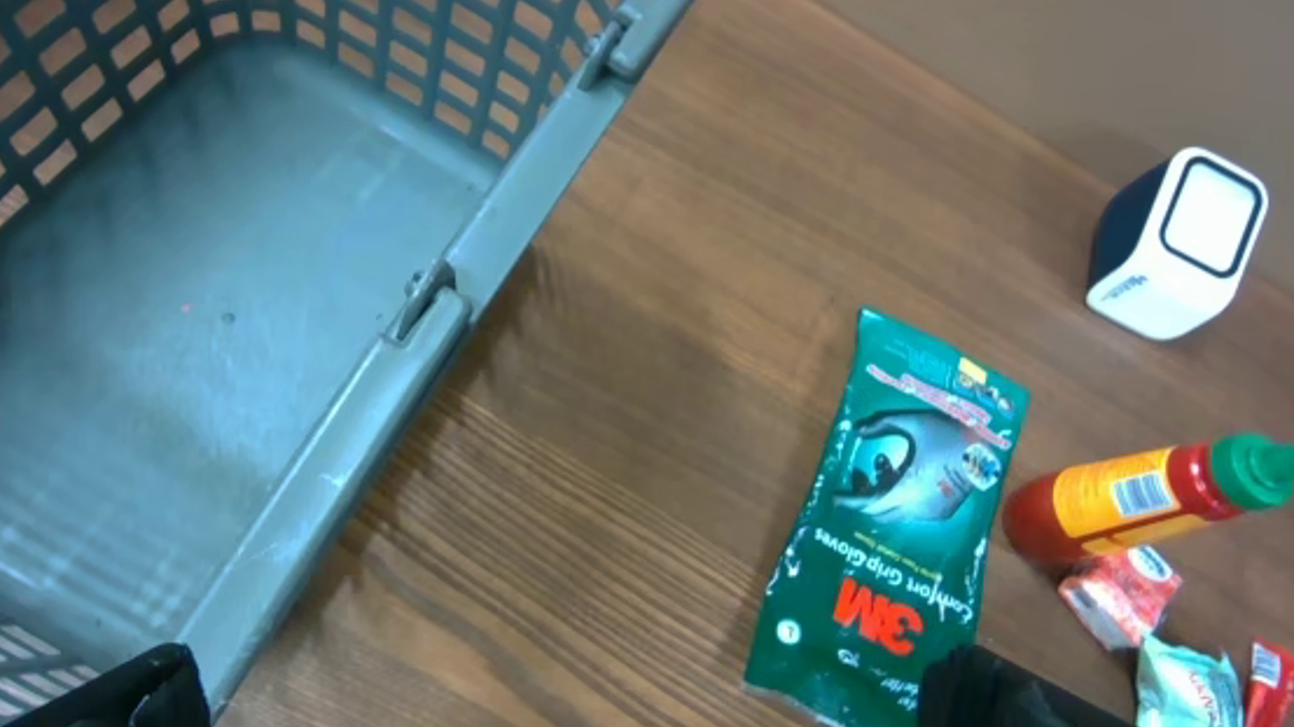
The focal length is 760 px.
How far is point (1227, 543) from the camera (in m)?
0.574
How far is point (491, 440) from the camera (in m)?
0.462
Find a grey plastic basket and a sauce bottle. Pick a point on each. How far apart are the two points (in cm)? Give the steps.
Grey plastic basket: at (155, 183), depth ≈ 44.9 cm
Sauce bottle: at (1124, 501), depth ≈ 44.7 cm
Offset across the image ≈ 60.8 cm
Depth offset = 44.9 − 44.7 = 0.2 cm
Distance = √(offset across the image² + depth offset²) = √(60.8² + 0.2²) = 60.8 cm
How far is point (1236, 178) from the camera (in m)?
0.587
